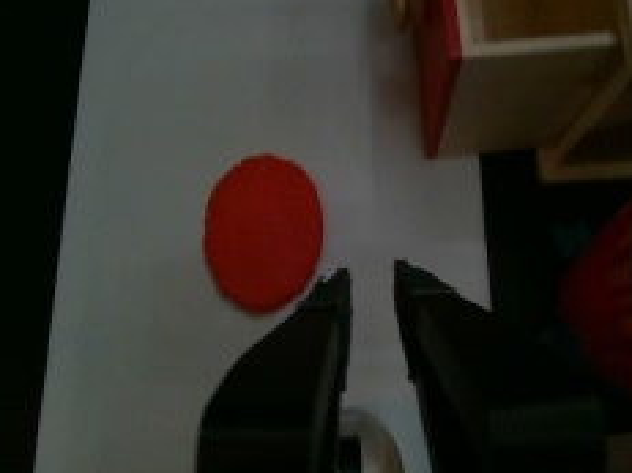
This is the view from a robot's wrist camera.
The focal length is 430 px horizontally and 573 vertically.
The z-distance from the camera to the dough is 0.24 metres.
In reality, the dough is 0.07 metres wide.
